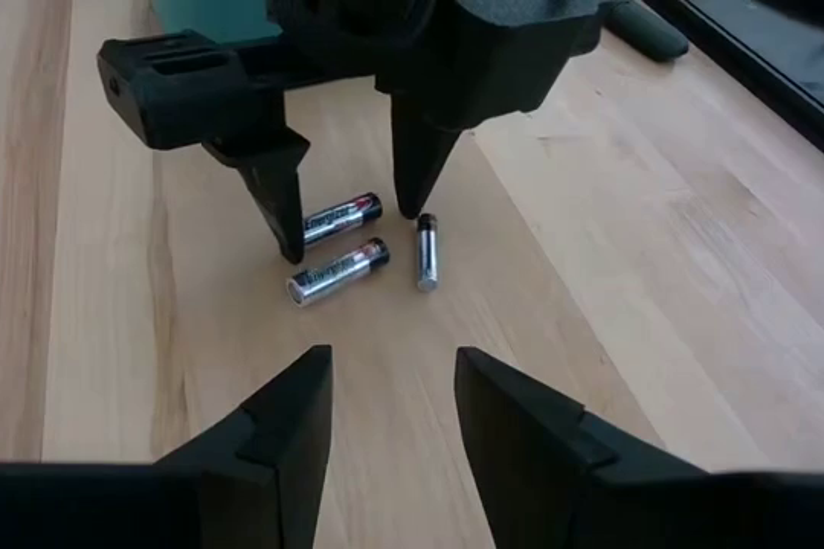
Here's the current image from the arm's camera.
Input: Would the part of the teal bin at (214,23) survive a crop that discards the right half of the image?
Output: yes
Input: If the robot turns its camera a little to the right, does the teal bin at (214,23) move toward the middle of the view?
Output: no
